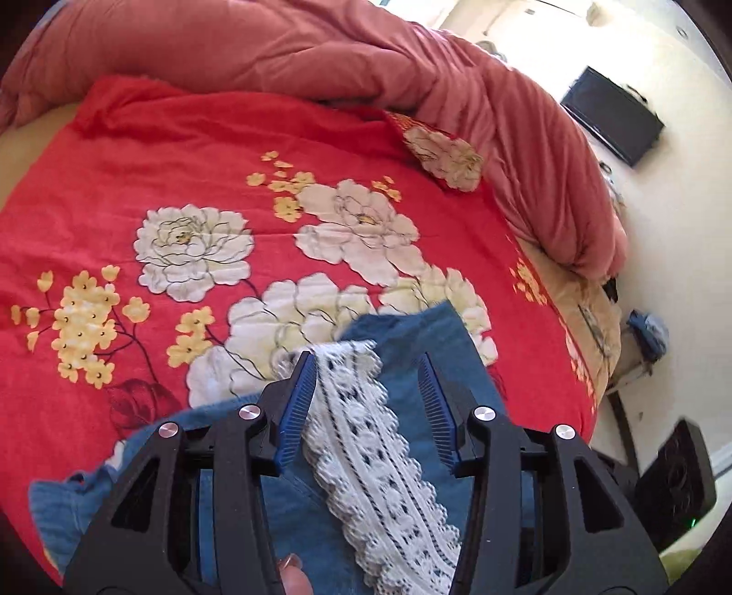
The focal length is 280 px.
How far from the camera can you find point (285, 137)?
1.147 ft

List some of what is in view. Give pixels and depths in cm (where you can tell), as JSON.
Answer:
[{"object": "pants", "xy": [426, 339], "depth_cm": 22.3}, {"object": "lace strip", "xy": [366, 440]}, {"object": "black speaker", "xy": [677, 485]}, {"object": "dark screen", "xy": [613, 115]}, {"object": "rolled pink-red quilt", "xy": [320, 51], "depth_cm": 33.2}]

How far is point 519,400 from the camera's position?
255mm

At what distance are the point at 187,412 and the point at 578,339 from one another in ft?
2.034

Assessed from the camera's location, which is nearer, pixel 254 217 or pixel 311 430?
pixel 311 430

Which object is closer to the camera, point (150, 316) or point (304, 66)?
point (150, 316)

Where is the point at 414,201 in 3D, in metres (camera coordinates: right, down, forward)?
(0.075, -0.138, 0.408)

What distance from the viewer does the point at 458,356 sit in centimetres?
22.9

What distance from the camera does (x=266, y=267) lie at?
0.230m

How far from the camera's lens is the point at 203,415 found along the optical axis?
0.128 metres

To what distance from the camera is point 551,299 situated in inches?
18.02

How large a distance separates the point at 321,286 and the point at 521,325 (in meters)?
0.278

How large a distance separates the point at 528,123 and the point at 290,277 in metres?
0.585

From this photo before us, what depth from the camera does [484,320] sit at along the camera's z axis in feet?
1.039

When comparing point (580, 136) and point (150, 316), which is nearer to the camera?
point (150, 316)

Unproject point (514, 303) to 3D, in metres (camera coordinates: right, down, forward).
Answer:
(0.217, 0.016, 0.369)

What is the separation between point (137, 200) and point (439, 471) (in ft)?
1.157

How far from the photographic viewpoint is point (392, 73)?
0.376 meters
